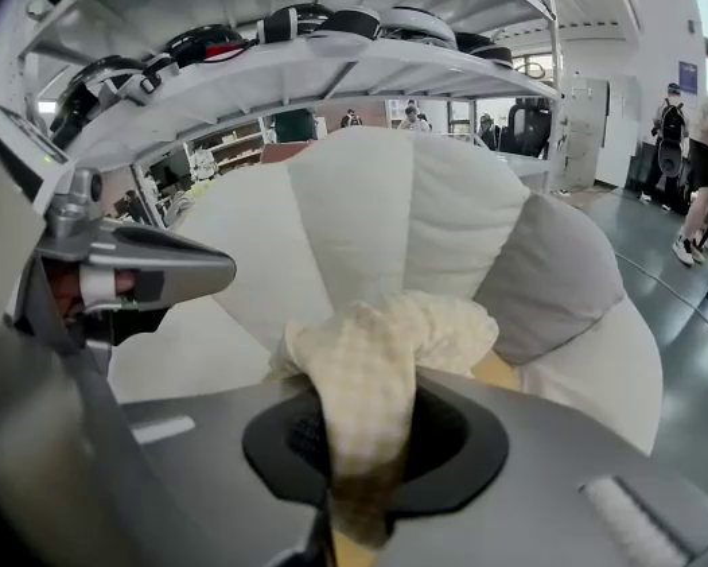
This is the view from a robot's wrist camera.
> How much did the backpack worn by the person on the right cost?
Can't tell from the photo
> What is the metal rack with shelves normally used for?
Storing things
> The cloth near (376, 353) is how far from the camera? (Unit: millimeters)
92 mm
> How far are the cloth near (376, 353) and the point at (520, 381) from each other? (Unit: millimeters)
313 mm
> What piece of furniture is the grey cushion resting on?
A white padded chair or sofa
